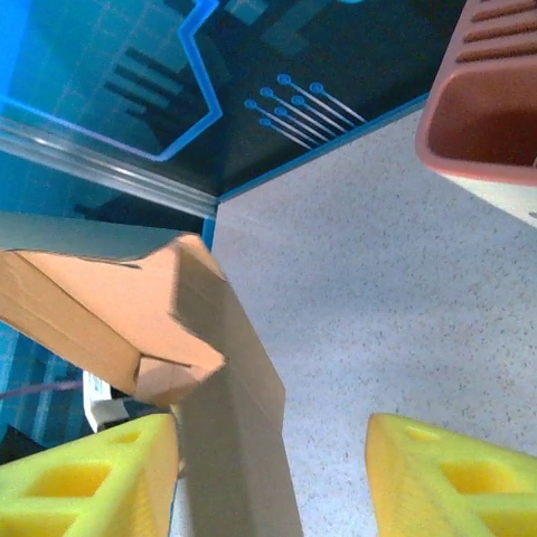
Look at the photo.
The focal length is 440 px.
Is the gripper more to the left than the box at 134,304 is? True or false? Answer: false
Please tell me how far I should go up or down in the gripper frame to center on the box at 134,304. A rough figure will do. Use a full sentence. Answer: The up/down move of the end effector in its own frame that lines it up with the box at 134,304 is 3 inches down.
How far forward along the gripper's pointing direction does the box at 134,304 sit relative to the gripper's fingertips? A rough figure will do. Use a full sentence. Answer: Counting only the direction the gripper points, the box at 134,304 is ahead of the jaw tips by 7 inches.
